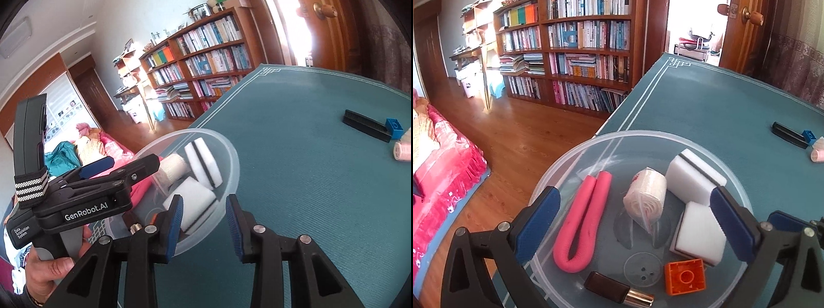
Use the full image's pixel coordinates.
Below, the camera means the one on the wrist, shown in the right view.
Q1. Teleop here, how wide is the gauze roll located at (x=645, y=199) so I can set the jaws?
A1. 3.5 centimeters

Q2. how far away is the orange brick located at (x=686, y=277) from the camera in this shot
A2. 11.7 centimeters

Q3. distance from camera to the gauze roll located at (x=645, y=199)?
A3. 15.1 centimeters

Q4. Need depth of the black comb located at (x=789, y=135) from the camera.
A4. 27.0 centimeters

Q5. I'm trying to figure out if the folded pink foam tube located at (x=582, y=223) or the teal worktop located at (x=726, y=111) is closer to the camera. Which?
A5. the folded pink foam tube

